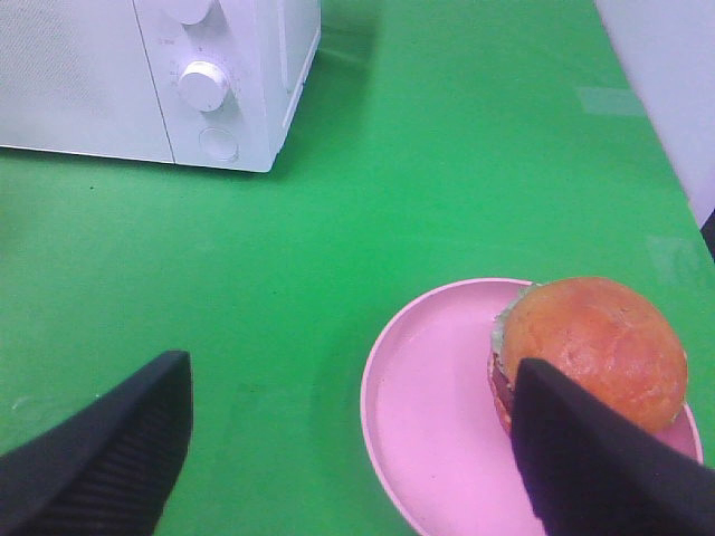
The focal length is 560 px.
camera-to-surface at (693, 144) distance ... 54 centimeters
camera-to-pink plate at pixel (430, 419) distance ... 37 centimeters
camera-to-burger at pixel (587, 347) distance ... 29 centimeters
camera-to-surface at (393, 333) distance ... 40 centimeters
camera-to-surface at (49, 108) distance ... 49 centimeters
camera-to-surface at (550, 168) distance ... 55 centimeters
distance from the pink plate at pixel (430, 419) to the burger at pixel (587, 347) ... 13 centimeters
